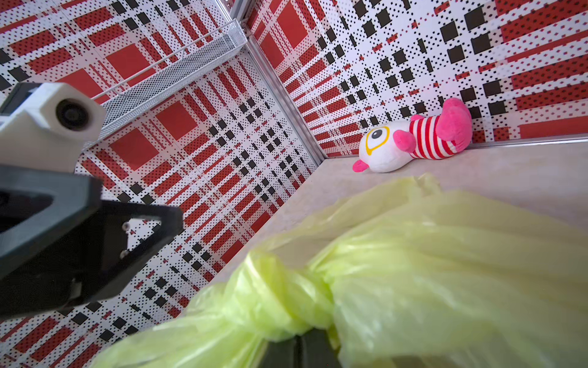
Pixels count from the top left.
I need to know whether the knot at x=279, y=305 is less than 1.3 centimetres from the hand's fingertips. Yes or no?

No

